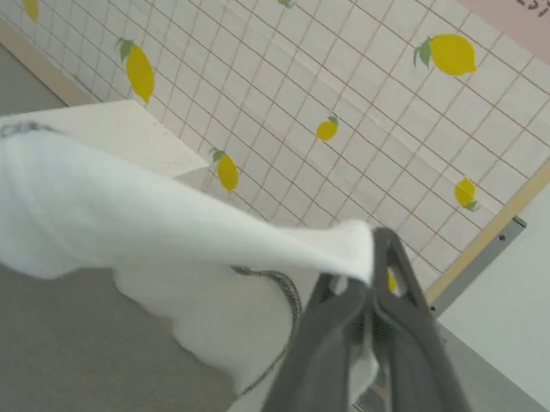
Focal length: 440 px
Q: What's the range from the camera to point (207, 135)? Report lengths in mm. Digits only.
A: 841
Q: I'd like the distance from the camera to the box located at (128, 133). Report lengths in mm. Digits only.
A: 839
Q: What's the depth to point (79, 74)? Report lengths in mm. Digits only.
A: 995
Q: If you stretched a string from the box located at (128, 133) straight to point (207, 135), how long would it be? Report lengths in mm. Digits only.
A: 140
